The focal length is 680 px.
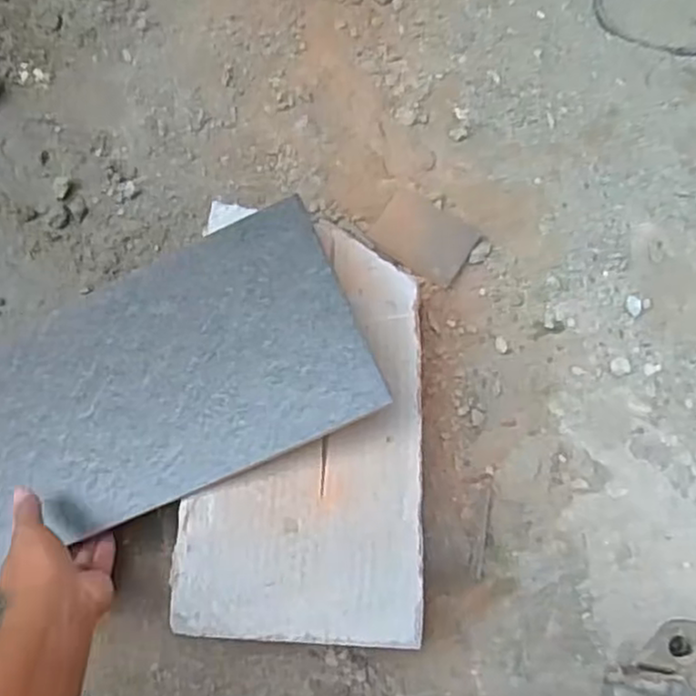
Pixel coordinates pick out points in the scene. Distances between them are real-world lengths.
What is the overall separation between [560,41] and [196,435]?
2.156ft

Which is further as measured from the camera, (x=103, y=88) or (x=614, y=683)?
(x=103, y=88)

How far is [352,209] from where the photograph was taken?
746mm

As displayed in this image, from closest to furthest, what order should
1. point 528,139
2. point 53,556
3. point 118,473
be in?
point 53,556
point 118,473
point 528,139

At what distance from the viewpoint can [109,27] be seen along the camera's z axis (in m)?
0.803

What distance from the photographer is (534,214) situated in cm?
75.0

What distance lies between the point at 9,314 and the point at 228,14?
17.98 inches

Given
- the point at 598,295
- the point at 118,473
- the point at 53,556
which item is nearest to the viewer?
the point at 53,556

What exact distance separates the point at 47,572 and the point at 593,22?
2.808 ft

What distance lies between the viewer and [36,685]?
0.392 metres

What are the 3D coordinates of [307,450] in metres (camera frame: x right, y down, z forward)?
(-0.037, 0.087, 0.585)

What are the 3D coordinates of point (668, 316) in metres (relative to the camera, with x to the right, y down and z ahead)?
(0.318, -0.033, 0.727)

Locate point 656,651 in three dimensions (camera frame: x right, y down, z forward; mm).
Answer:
(209, 209, 502)

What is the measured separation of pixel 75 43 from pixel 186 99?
0.515 ft

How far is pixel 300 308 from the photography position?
1.921 feet

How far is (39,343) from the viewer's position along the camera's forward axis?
2.070ft

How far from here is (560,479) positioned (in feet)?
2.217

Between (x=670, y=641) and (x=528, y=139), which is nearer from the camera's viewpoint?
(x=670, y=641)

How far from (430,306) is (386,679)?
353 mm

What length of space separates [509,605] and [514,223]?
0.382m

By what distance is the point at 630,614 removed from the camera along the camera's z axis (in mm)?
636

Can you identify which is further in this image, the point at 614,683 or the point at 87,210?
the point at 87,210

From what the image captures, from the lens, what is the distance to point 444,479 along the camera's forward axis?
67.0 cm
